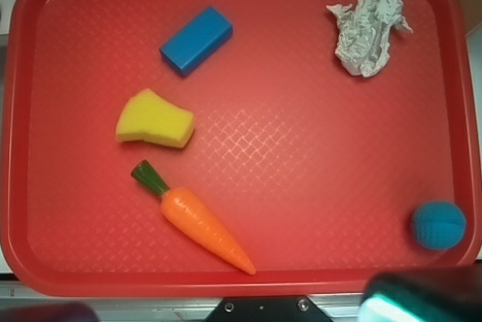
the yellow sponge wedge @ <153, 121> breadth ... 0.037 metres
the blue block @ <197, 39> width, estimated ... 0.033 metres
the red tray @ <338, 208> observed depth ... 0.293 metres
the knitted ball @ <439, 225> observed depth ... 0.258 metres
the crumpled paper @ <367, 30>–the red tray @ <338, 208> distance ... 0.154 metres
